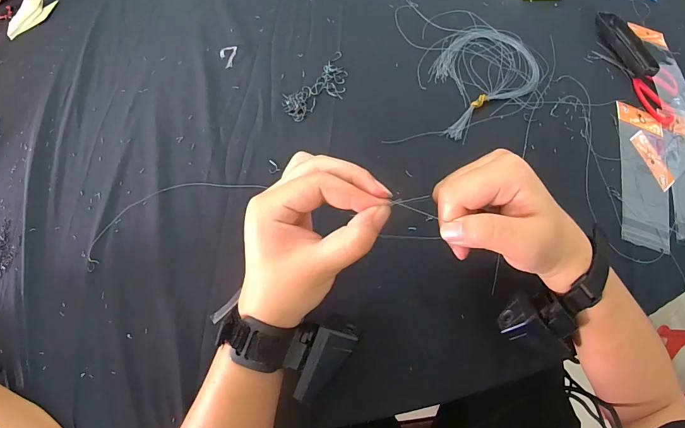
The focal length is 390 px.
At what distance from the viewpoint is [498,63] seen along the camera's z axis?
15.80 inches

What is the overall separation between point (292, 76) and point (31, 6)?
32.14 inches

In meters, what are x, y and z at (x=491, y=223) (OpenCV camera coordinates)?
(0.087, 0.006, 0.211)

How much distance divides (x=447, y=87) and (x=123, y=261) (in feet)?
1.314

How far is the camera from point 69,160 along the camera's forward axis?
425 millimetres

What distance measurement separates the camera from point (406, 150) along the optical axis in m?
0.378

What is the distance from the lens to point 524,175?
0.222 metres

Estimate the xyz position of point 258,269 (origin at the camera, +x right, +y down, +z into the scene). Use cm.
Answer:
(-5.5, 3.7, 24.7)

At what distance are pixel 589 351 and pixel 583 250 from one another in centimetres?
9.3

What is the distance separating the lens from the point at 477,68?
40.1 cm

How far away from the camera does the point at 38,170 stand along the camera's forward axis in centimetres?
42.8

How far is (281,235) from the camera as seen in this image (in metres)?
0.238

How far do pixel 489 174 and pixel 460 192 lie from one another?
0.072 ft

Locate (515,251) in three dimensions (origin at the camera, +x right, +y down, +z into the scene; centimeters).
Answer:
(10.2, 2.2, 21.0)

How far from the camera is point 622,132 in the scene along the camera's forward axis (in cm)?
35.8

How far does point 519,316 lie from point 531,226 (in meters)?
0.079

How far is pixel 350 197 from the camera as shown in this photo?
0.237 metres
